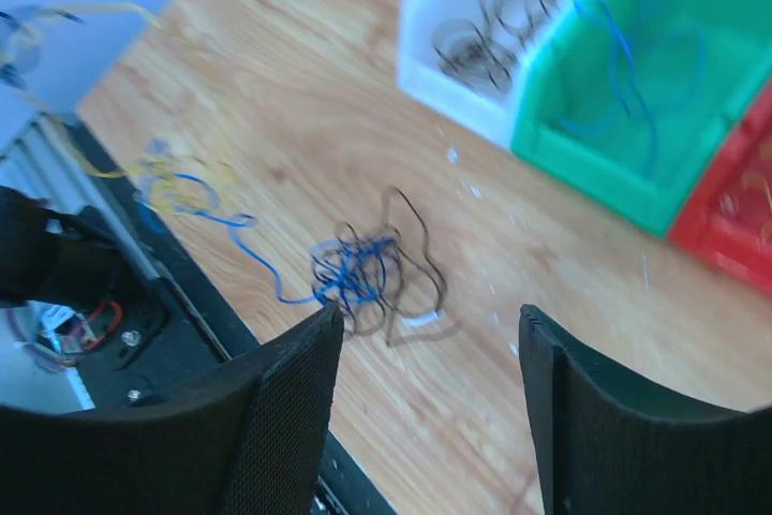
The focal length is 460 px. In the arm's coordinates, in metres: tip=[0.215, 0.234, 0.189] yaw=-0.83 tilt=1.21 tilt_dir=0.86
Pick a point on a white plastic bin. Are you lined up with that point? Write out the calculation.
White plastic bin: pixel (462, 93)
Spot straight below the gripper: (523, 365)
Offset right in the picture ≈ -0.029 m
Offset up in the picture ≈ 0.195 m
Picture right, in the arm's axes = (cos(yaw), sin(yaw)) = (cos(-0.83), sin(-0.83)) = (0.675, -0.738)
Picture up, in the arm's axes = (-sin(yaw), cos(yaw)) = (0.738, 0.675)
Move = offset right · picture right + offset up · picture up = -0.029 · (0.675, -0.738) + 0.195 · (0.738, 0.675) = (0.124, 0.153) m
New position = tip + move = (0.215, 0.234) + (0.124, 0.153) = (0.339, 0.387) m
Length of the move = √(0.124² + 0.153²) = 0.197 m
Lined up (within 0.02 m)? 0.197 ≥ 0.02, so no
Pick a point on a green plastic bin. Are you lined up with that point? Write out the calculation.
Green plastic bin: pixel (750, 31)
Spot straight below the gripper: (523, 365)
Offset right in the picture ≈ 0.174 m
Offset up in the picture ≈ 0.226 m
Picture right, in the arm's axes = (cos(yaw), sin(yaw)) = (cos(-0.83), sin(-0.83)) = (0.675, -0.738)
Picture up, in the arm's axes = (-sin(yaw), cos(yaw)) = (0.738, 0.675)
Move = offset right · picture right + offset up · picture up = 0.174 · (0.675, -0.738) + 0.226 · (0.738, 0.675) = (0.284, 0.024) m
New position = tip + move = (0.215, 0.234) + (0.284, 0.024) = (0.499, 0.258) m
Length of the move = √(0.284² + 0.024²) = 0.285 m
Lined up (within 0.02 m)? 0.285 ≥ 0.02, so no
